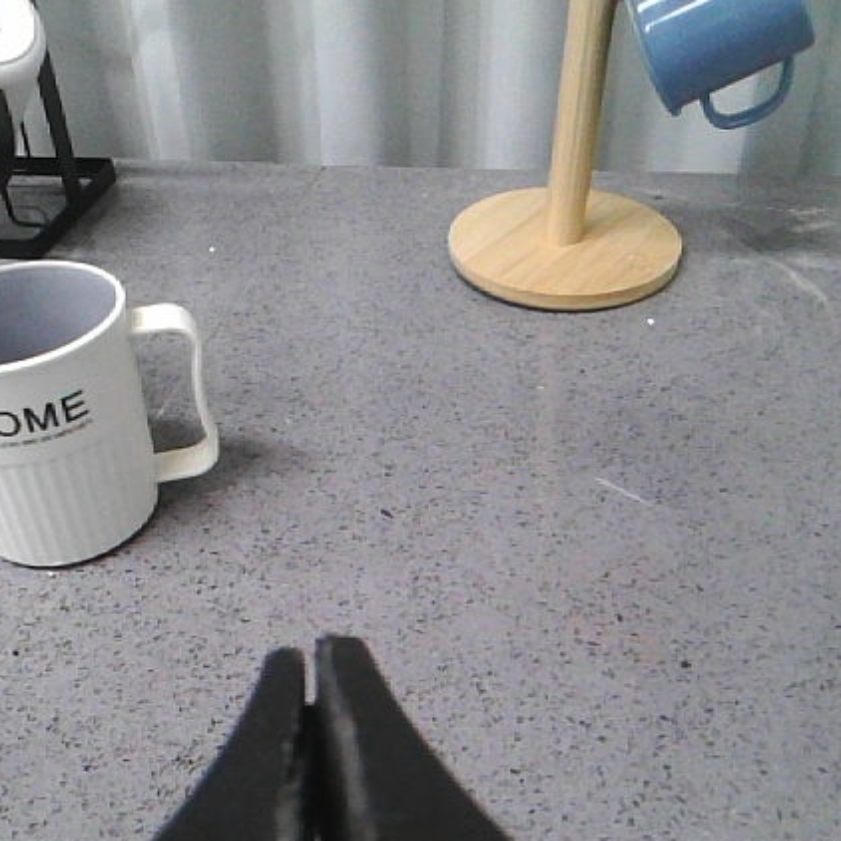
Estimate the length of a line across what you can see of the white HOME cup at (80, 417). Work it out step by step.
Actual span ~ 11.8 cm
Endpoints: (11, 263), (134, 535)
Span in pixels = sqrt((134 - 11)**2 + (535 - 263)**2) = 299 px
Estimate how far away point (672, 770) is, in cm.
29.5
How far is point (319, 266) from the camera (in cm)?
58.0
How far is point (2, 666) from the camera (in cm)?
34.9
